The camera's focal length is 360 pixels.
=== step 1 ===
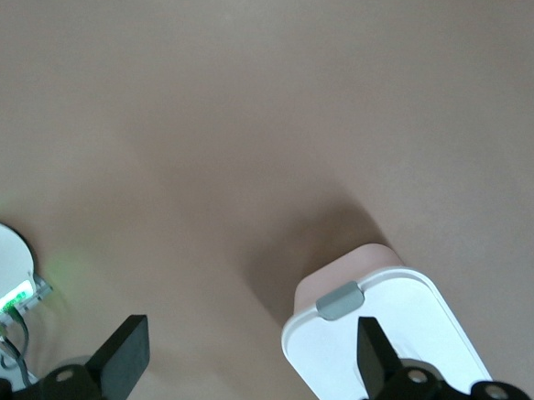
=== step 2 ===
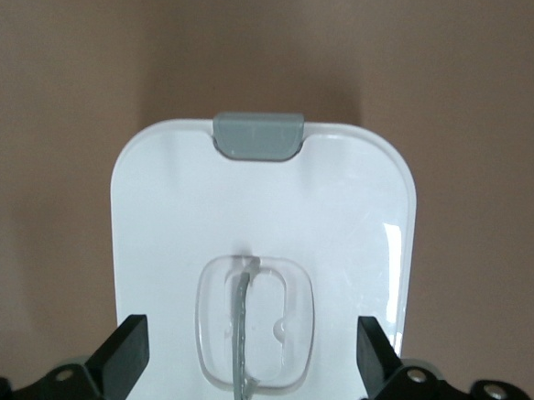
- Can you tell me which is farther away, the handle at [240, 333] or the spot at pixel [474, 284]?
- The spot at pixel [474, 284]
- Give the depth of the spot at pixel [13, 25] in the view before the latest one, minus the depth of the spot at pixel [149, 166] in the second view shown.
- 10.1 in
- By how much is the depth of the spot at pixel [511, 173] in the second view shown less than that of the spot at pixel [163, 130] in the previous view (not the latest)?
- 7.1 in
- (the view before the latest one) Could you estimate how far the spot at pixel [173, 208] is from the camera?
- 24.1 in
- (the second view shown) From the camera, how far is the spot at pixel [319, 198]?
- 10.3 in
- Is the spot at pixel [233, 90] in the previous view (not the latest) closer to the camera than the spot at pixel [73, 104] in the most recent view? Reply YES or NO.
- NO
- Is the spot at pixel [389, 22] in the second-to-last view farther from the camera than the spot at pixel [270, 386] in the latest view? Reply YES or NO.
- YES
